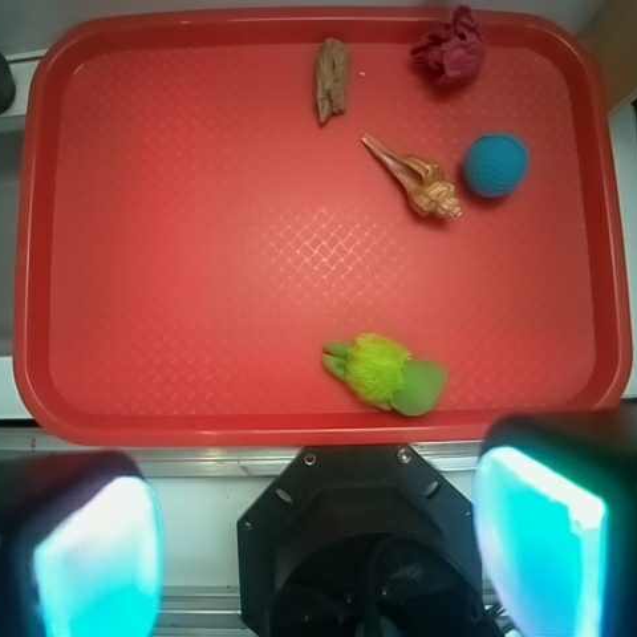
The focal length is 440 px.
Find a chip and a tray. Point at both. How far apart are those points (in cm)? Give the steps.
Chip: at (332, 78), depth ≈ 29.2 cm
Tray: at (185, 266), depth ≈ 29.1 cm
Gap in the image plane ≈ 16.1 cm
Depth gap = 29.2 - 29.1 = 0.1 cm
Total distance = sqrt(gap in the image plane^2 + depth gap^2) = sqrt(16.1^2 + 0.1^2) = 16.1 cm
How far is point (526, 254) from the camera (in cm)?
29.3
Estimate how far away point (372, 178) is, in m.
0.297
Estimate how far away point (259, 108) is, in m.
0.300
